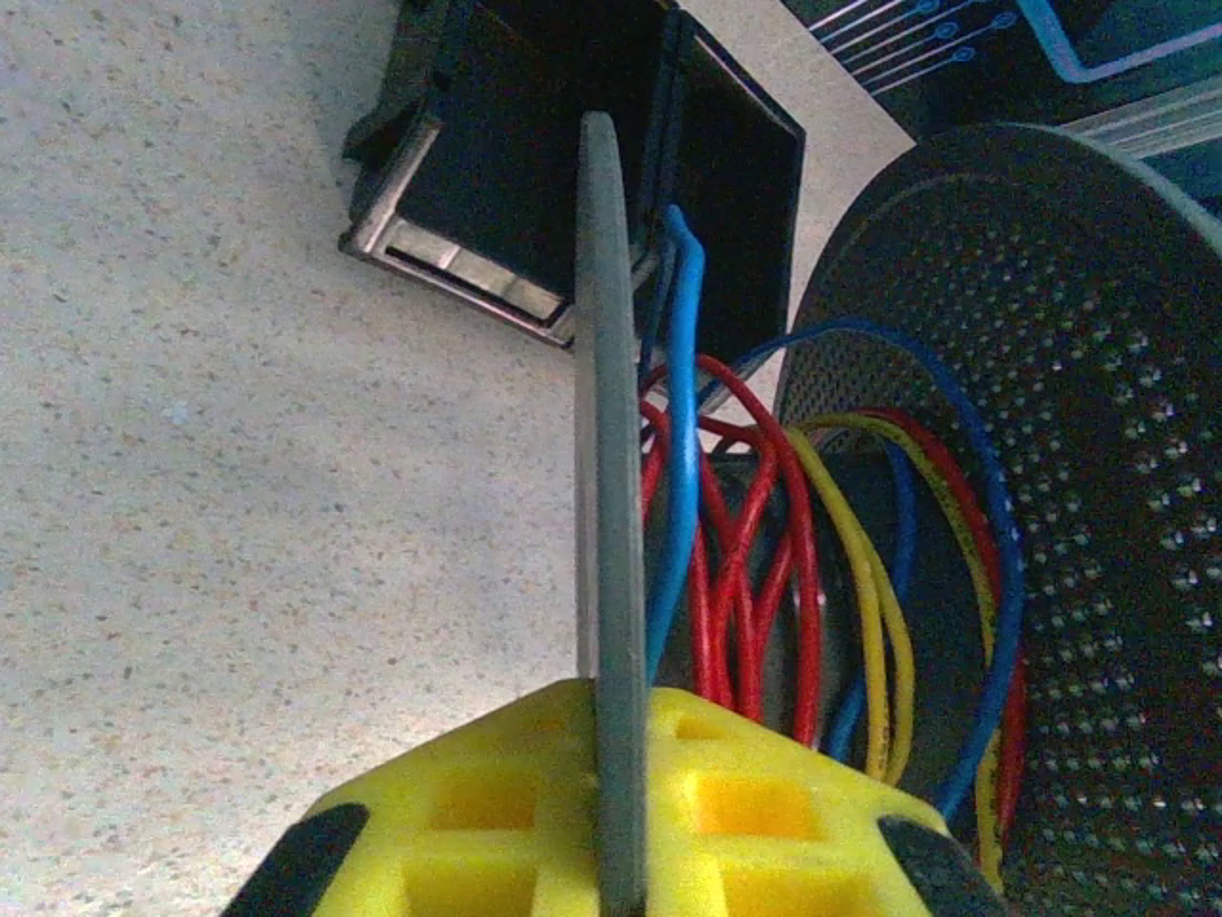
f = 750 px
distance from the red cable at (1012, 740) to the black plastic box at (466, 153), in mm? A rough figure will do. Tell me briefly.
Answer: Best guess: 349 mm.
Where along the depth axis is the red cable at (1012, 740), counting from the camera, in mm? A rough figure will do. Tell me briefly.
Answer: The camera is 113 mm from the red cable at (1012, 740).
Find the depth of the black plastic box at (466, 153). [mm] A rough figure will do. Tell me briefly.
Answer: Depth: 370 mm.
